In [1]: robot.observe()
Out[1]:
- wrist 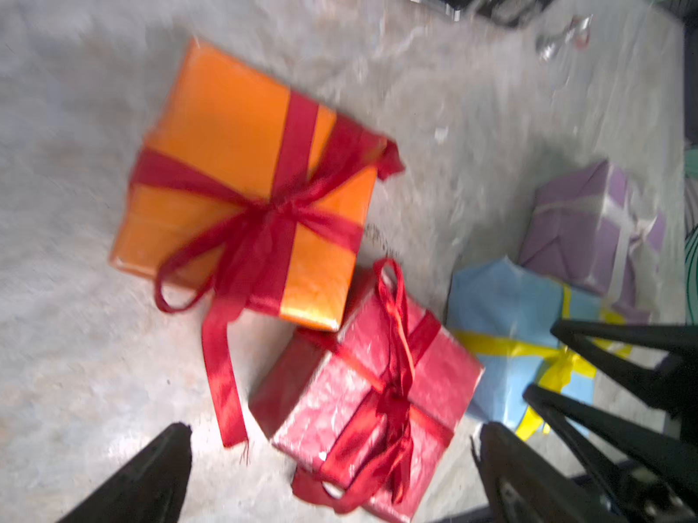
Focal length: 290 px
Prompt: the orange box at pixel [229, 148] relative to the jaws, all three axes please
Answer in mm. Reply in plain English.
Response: That's 62mm left, 68mm up and 122mm forward.

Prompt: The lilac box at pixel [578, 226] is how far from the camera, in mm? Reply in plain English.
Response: The depth is 322mm.

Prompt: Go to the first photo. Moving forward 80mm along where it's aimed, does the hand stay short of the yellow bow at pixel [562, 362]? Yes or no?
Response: Yes.

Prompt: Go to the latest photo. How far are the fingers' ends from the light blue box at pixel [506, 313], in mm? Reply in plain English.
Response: About 225mm straight-line.

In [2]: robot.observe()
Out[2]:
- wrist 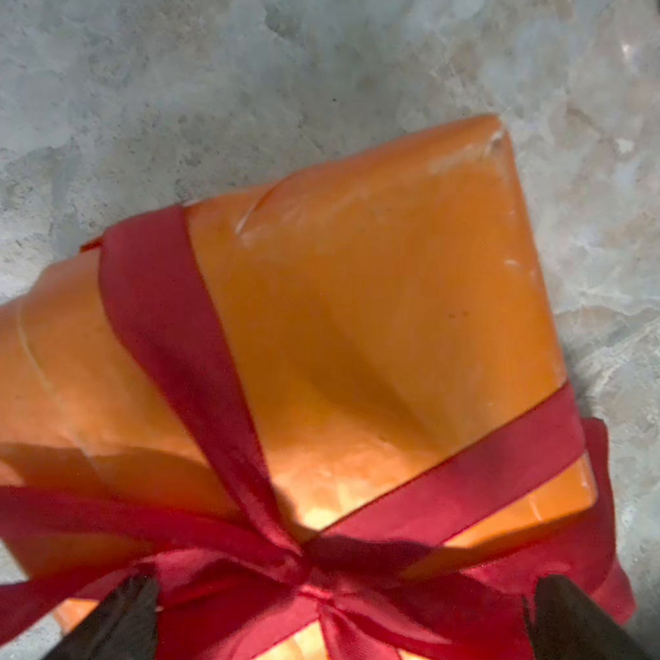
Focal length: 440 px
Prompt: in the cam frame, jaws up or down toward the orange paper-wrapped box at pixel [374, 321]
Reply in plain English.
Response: Go up.

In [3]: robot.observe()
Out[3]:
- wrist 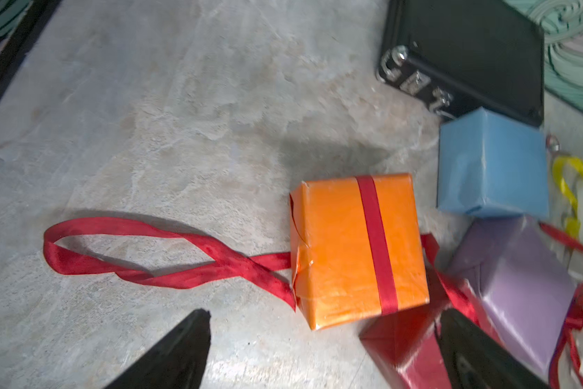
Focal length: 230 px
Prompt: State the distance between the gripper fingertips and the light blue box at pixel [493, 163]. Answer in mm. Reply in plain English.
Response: Something like 333mm.

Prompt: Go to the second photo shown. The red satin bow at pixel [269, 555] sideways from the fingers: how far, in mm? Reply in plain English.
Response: 16mm left, more or less.

